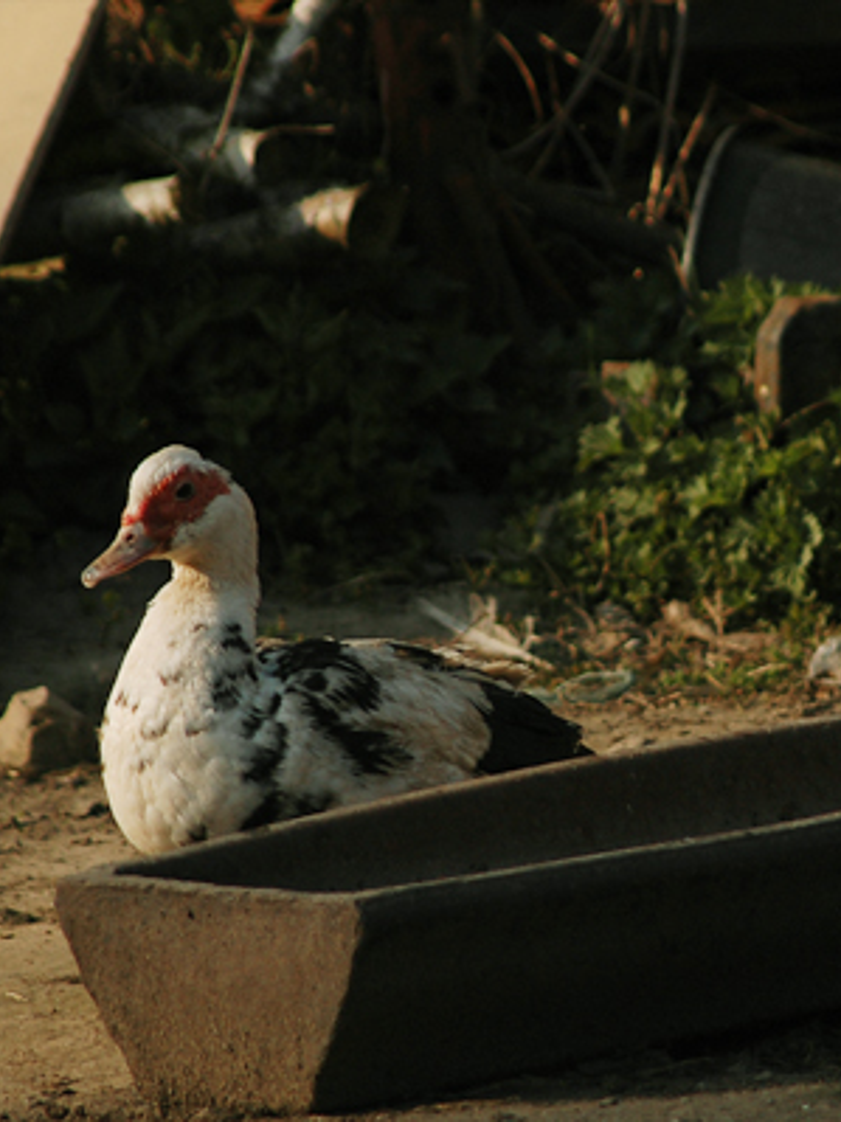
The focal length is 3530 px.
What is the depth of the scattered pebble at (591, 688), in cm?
1128.9
